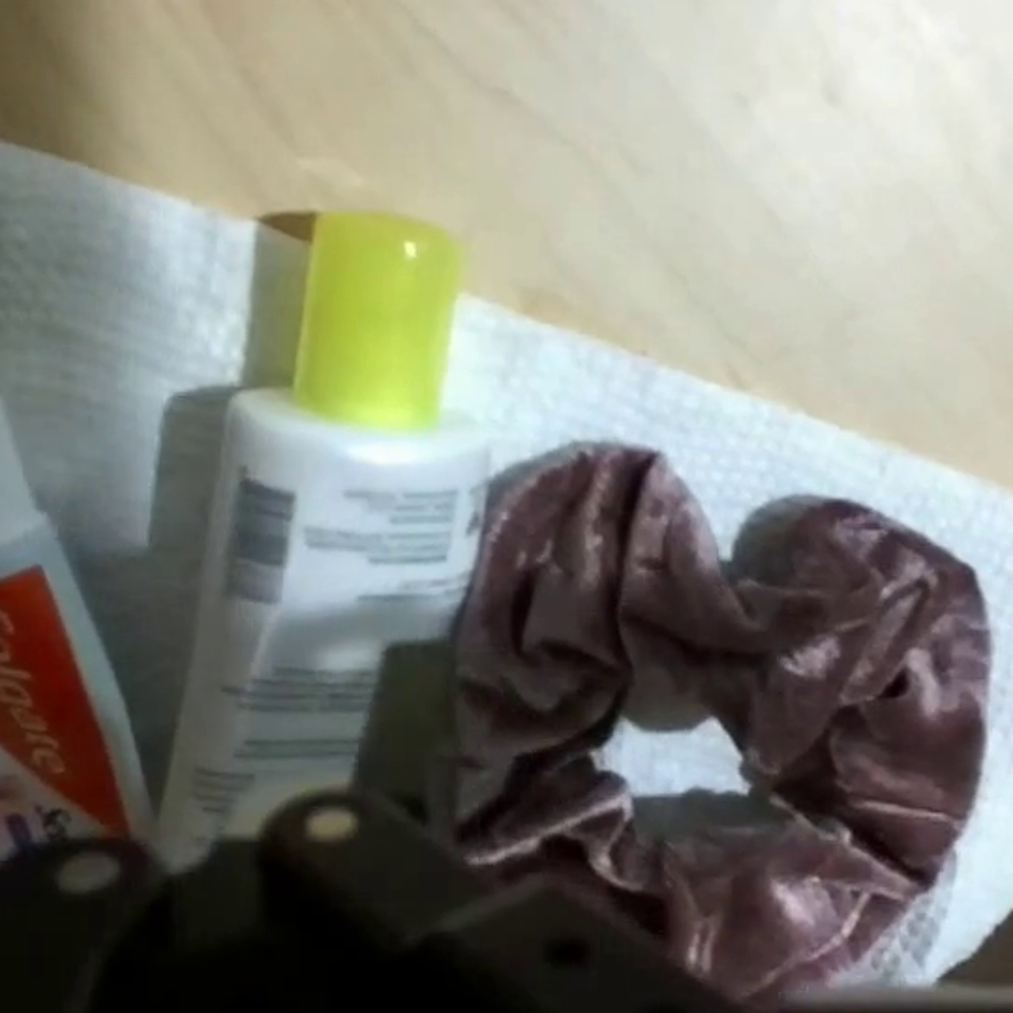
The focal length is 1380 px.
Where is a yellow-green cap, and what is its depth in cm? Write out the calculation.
Position in the image: (381, 291)
Edge pixels: (363, 424), (391, 215)
Span in pixels = √((391 - 363)² + (424 - 215)²) = 211 px
Actual span ≈ 3.0 cm
Depth = focal length · actual span / span in pixels = 1380 · 3.0 / 211 = 19.6 cm
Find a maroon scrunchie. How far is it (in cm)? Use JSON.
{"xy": [831, 648], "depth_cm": 22.6}
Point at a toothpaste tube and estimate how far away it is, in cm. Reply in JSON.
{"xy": [14, 681], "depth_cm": 20.6}
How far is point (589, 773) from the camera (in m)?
0.23
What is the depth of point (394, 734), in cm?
13.3
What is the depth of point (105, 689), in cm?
21.0
